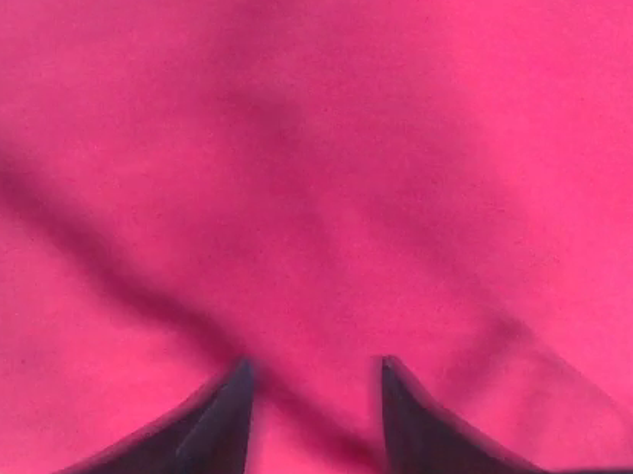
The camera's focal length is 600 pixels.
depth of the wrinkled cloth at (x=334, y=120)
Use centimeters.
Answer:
16.0 centimeters
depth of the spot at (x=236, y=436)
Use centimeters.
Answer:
12.0 centimeters
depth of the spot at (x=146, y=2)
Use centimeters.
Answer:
14.6 centimeters
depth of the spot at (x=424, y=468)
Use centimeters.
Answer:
7.8 centimeters
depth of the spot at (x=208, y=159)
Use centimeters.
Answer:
16.2 centimeters
